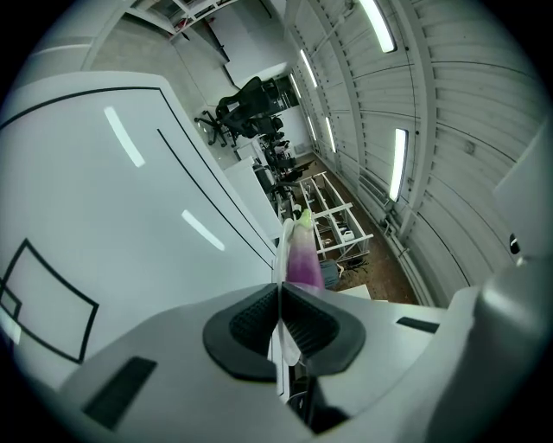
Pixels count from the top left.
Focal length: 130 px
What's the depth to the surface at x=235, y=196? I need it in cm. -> Maybe 38.1 cm.
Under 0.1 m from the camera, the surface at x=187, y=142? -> No
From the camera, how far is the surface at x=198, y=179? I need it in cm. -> The camera is 24.7 cm from the surface at x=198, y=179.
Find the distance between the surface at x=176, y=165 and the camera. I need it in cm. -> I'd say 19.9 cm.
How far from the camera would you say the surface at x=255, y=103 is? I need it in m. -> 1.235 m or so.
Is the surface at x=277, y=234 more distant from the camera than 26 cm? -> Yes
